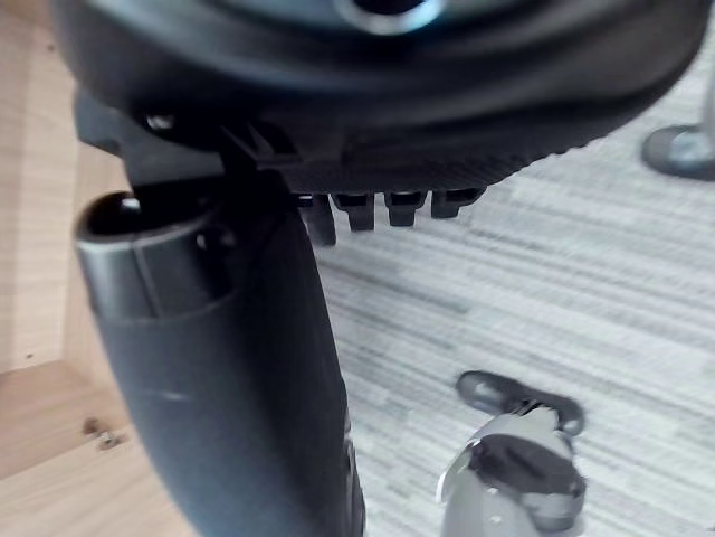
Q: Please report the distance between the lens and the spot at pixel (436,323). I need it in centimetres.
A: 58.6 centimetres
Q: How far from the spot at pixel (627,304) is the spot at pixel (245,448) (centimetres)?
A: 57.9 centimetres
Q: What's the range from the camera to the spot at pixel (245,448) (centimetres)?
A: 5.4 centimetres
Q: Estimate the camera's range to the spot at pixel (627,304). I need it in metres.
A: 0.480 metres
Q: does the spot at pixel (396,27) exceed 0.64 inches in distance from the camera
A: yes
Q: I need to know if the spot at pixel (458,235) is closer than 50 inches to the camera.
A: yes
